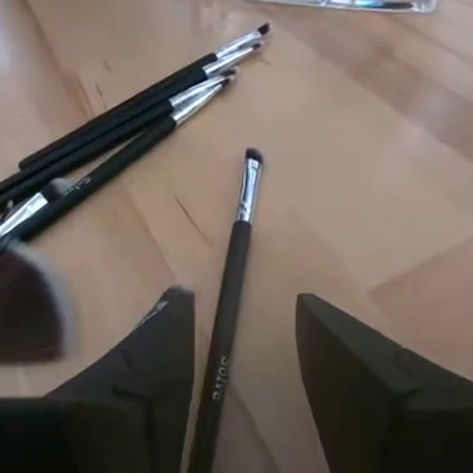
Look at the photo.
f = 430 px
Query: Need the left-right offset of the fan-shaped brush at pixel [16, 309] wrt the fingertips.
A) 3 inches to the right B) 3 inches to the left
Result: B
